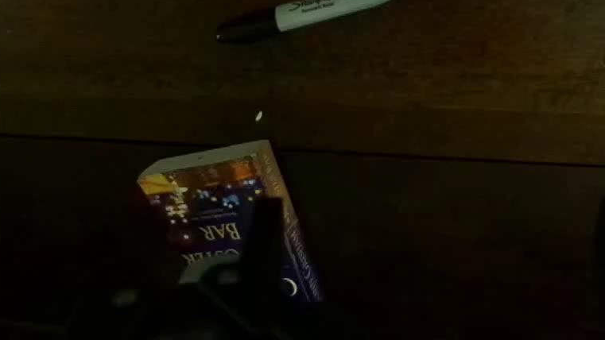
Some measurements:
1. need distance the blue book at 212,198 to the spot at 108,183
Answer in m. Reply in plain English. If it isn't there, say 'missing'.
The spot at 108,183 lies at a distance from the blue book at 212,198 of about 0.105 m.
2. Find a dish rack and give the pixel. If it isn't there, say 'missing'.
missing
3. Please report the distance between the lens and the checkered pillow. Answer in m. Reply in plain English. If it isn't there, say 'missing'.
missing
